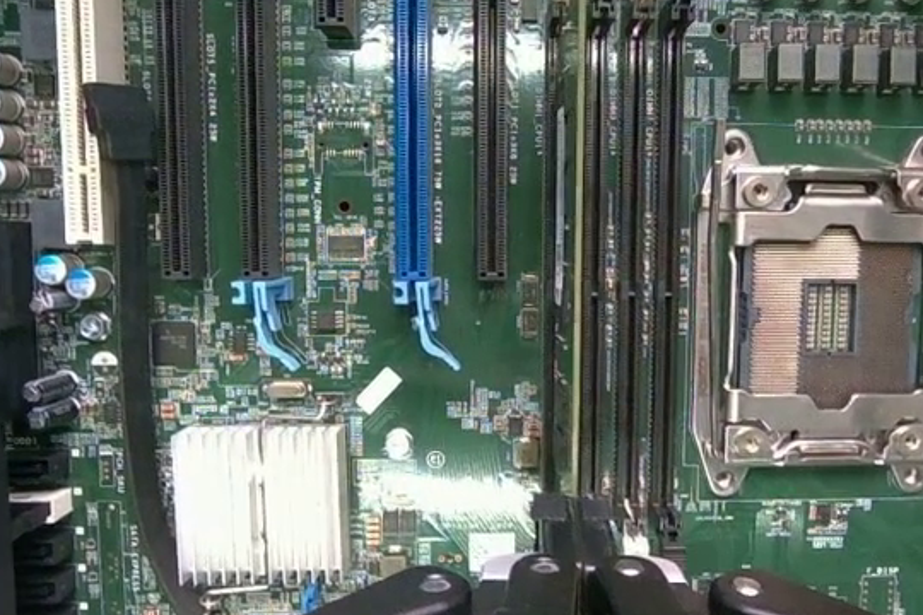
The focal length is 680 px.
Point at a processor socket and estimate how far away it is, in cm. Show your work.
Location: (826, 311)
Edge pixels: (825, 464), (828, 167)
Apparent span = sqrt((828 - 825)**2 + (464 - 167)**2) = 297 px
Physical span ~ 8.4 cm
Distance from the camera = focal length * physical span / apparent span = 680 * 8.4 / 297 = 19.2 cm
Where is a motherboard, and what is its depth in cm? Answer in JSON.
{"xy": [352, 142], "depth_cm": 18.3}
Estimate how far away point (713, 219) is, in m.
0.174
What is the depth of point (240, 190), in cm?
17.7
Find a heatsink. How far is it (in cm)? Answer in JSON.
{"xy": [258, 503], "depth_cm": 18.0}
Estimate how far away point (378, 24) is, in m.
0.181
